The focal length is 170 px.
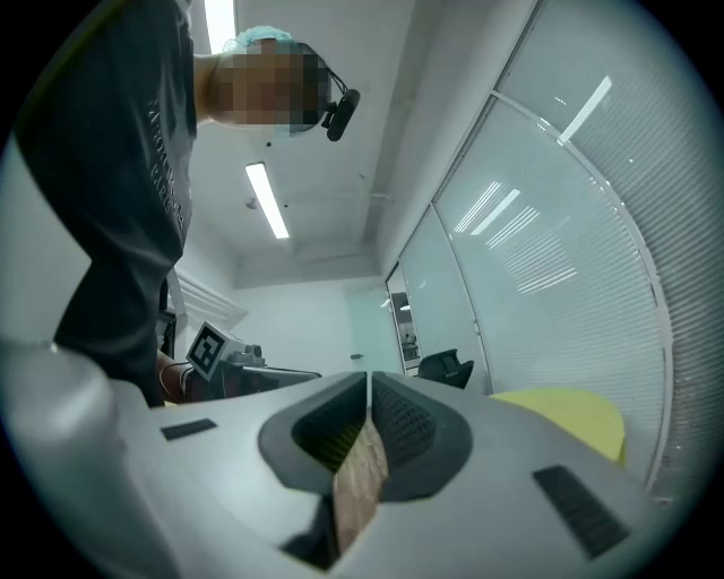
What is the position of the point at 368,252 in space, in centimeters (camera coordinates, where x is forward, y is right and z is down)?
(362.7, 0.3, -74.7)

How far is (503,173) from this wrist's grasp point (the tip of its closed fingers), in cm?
129.0

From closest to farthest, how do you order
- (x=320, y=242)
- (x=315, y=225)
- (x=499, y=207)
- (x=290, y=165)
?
1. (x=499, y=207)
2. (x=290, y=165)
3. (x=315, y=225)
4. (x=320, y=242)

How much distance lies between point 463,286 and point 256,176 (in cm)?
228.1

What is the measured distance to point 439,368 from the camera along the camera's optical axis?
1.02 meters

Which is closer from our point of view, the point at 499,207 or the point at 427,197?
the point at 499,207

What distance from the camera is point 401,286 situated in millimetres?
3221

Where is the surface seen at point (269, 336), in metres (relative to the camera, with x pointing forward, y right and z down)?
(2.718, -1.754, 0.881)

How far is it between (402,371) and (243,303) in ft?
10.63

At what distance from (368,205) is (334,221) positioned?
0.77 m

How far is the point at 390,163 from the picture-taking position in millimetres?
2182

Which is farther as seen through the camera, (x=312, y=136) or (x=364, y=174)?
(x=364, y=174)

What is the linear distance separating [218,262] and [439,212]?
3661 mm

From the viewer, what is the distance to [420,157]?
158.2 centimetres

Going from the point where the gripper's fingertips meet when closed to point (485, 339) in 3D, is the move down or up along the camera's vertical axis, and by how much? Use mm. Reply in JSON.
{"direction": "down", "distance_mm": 333}

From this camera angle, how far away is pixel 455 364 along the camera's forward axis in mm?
1026

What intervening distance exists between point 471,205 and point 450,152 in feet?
1.82

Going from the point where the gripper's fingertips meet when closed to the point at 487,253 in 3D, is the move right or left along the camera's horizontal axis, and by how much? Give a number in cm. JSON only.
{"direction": "right", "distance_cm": 82.4}

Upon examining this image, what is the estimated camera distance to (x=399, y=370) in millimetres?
2807

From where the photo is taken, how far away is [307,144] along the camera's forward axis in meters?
1.75

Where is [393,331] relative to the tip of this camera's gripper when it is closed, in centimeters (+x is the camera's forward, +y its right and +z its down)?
(293.8, 46.7, 77.2)

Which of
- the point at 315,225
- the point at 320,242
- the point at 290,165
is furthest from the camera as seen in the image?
the point at 320,242

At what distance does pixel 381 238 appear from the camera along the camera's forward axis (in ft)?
10.50

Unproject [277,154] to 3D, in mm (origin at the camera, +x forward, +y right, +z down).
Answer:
(1751, -1199, -1764)

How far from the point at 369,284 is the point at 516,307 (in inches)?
104.98

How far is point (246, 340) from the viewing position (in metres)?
2.61

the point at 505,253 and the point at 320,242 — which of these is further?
the point at 320,242
